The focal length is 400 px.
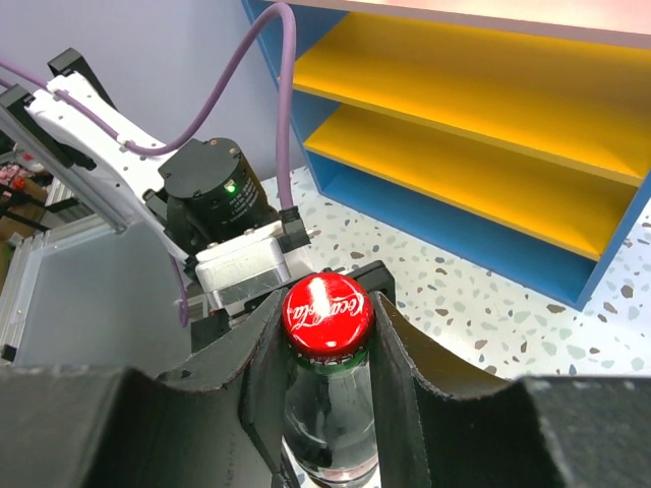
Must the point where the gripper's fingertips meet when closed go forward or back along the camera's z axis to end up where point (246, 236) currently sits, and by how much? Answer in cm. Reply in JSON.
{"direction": "forward", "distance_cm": 5.2}

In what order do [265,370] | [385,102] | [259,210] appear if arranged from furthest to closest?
[385,102], [259,210], [265,370]

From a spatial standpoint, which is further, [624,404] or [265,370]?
[265,370]

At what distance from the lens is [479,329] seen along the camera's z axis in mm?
598

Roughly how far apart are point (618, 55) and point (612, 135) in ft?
0.425

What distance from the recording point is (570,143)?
404 millimetres

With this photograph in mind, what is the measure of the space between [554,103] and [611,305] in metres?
0.317

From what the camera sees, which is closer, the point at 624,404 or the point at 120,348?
the point at 624,404

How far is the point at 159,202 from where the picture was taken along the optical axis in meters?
0.344

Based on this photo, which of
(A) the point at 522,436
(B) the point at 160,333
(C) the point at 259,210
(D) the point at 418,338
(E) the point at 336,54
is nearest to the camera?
(A) the point at 522,436

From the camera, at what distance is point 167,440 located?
3.0 centimetres

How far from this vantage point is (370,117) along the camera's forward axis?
71.7 centimetres

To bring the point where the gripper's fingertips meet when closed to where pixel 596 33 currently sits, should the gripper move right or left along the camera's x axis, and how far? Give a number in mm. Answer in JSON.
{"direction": "right", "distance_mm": 199}

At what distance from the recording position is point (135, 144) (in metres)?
0.369

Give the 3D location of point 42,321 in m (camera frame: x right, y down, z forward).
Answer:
(-0.608, 0.150, 0.825)

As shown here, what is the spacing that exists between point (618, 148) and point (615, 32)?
13.6 cm

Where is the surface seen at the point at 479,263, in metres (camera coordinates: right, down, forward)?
(0.239, 0.022, 0.653)

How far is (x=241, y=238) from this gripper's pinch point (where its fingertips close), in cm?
7.1

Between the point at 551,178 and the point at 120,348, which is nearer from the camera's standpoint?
the point at 551,178

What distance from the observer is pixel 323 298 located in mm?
117

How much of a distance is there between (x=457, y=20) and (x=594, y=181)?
1.012 ft

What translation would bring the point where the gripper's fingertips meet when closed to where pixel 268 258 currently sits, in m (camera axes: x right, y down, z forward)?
(-0.030, -0.014, 0.046)

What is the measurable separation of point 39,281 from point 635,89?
3.688 feet

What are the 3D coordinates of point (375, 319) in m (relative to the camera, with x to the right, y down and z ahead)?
(0.012, 0.020, 0.116)

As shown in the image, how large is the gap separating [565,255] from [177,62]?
72.1 centimetres

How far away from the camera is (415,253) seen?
0.700 meters

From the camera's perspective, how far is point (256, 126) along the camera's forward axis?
2.729ft
